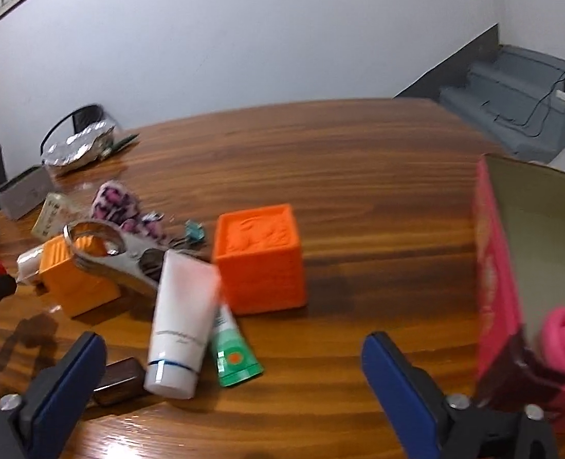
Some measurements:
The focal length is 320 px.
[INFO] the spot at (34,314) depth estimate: 21.9 cm
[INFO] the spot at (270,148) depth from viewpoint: 47.0 cm
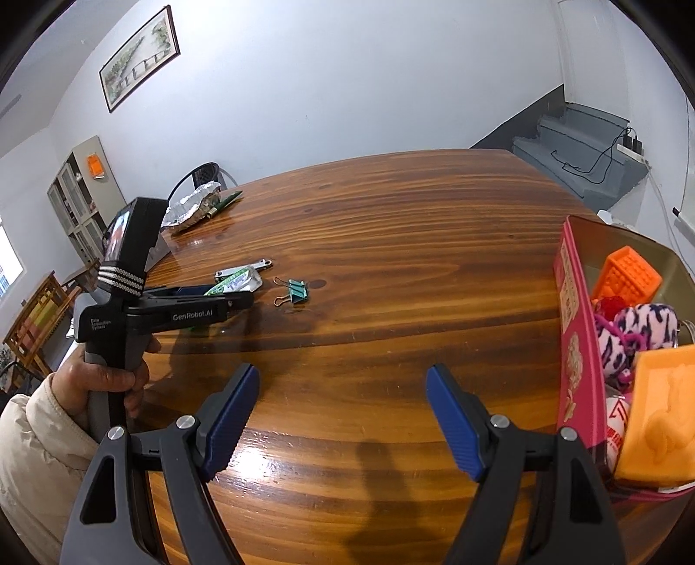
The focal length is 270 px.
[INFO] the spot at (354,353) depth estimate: 20.3 cm
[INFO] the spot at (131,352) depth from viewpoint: 15.8 cm
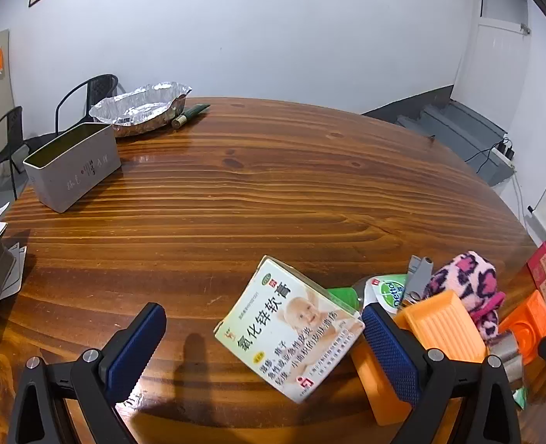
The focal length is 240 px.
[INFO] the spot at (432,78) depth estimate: 135.5 cm
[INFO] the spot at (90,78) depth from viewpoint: 125.5 cm
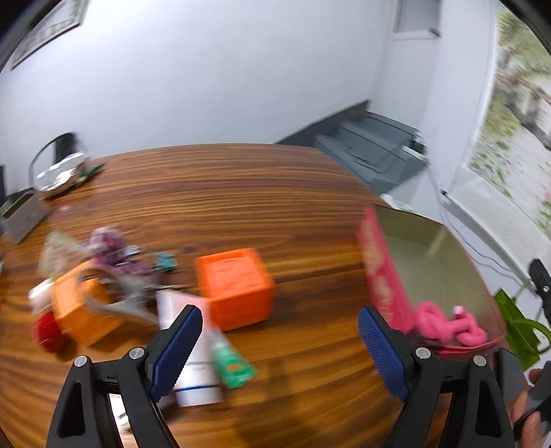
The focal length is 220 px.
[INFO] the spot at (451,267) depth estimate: 27.3 cm
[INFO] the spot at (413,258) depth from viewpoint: 32.5 cm
